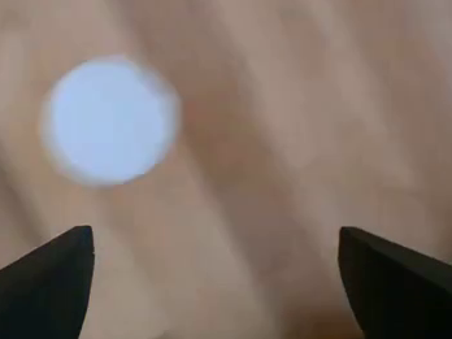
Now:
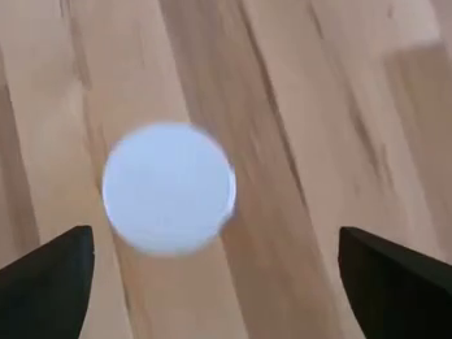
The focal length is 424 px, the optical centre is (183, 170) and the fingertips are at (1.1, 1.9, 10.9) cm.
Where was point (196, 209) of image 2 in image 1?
[138, 136]
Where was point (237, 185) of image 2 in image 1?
[181, 100]
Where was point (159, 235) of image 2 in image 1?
[116, 167]
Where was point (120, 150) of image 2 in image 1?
[62, 87]
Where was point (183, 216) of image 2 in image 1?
[128, 145]
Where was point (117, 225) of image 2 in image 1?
[79, 164]
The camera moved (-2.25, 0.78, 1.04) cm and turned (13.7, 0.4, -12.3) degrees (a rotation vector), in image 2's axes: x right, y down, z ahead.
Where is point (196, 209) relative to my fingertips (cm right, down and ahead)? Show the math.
Match in image 1: (138, 136)
Lens distortion: small
Corrected for the turn = (138, 136) rotated by (-13.7, -0.4, 12.3) degrees = (132, 228)
Parallax in x = 132 − 196 = -64 px
Pixels from centre = 132 − 183 = -51 px
Depth = (focal length × move right − pixels from centre × move ahead) ÷ parallax = (424 × (-2.25) − (-51) × 1.04) ÷ (-64) = (-954 − (-53.04)) ÷ (-64) = -900.96 ÷ (-64) = 14.1 cm
Right of the camera = (x − centre x) × depth ÷ focal length = (196 − 183) × 14.1 ÷ 424 = 0.4 cm
Down from the camera = (y − centre y) × depth ÷ focal length = (209 − 170) × 14.1 ÷ 424 = 1.3 cm
Offset = (right, down, depth) − fingertips = (0.4, 1.3, 14.1) − (1.1, 1.9, 10.9) = (-0.7, -0.6, 3.2) cm
Between the fingers? no
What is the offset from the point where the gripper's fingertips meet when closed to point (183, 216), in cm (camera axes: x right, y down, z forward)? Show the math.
Match in image 1: (128, 145)
Lens distortion: small
Corrected for the turn = (128, 145) rotated by (-13.7, -0.4, 12.3) degrees = (120, 235)
Parallax in x = 120 − 183 = -63 px
Pixels from centre = 120 − 183 = -63 px
Depth = (focal length × move right − pixels from centre × move ahead) ÷ parallax = (424 × (-2.25) − (-63) × 1.04) ÷ (-63) = (-954 − (-65.52)) ÷ (-63) = -888.48 ÷ (-63) = 14.1 cm
Right of the camera = (x − centre x) × depth ÷ focal length = (183 − 183) × 14.1 ÷ 424 = 0.0 cm
Down from the camera = (y − centre y) × depth ÷ focal length = (216 − 170) × 14.1 ÷ 424 = 1.5 cm
Offset = (right, down, depth) − fingertips = (0.0, 1.5, 14.1) − (1.1, 1.9, 10.9) = (-1.1, -0.4, 3.2) cm
Between the fingers? no
